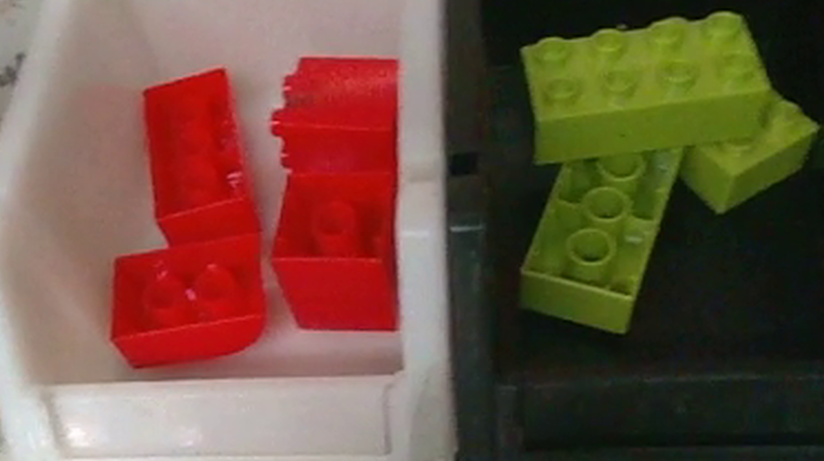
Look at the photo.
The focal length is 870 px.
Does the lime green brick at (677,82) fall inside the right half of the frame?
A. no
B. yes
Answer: B
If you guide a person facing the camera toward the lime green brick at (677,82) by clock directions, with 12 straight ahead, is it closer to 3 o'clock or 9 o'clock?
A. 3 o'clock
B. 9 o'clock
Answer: B
